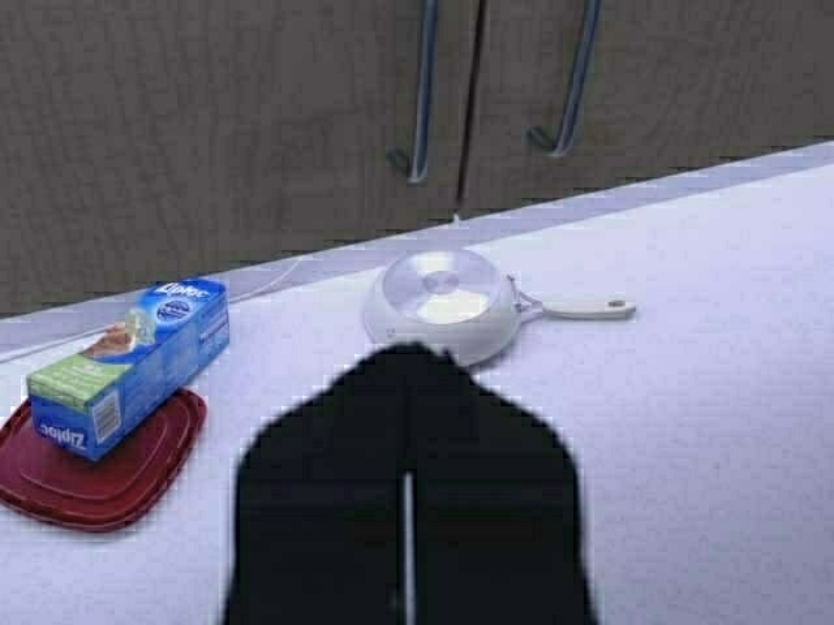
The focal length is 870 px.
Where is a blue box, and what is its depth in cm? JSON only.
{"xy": [91, 397], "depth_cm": 64.7}
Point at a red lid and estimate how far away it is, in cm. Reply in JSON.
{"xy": [50, 485], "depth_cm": 67.6}
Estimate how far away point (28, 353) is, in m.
0.78
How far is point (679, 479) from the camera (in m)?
0.72
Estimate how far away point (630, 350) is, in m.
0.82
